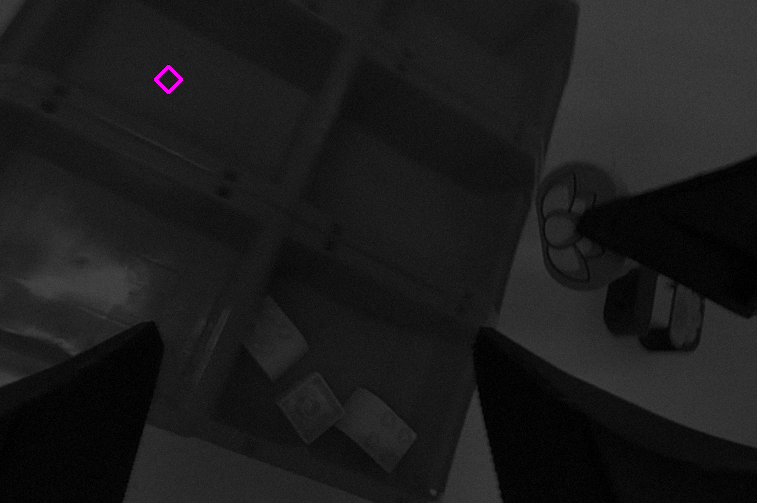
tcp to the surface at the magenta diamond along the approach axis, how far 0.235 m.
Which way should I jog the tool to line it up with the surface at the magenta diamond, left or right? Left.
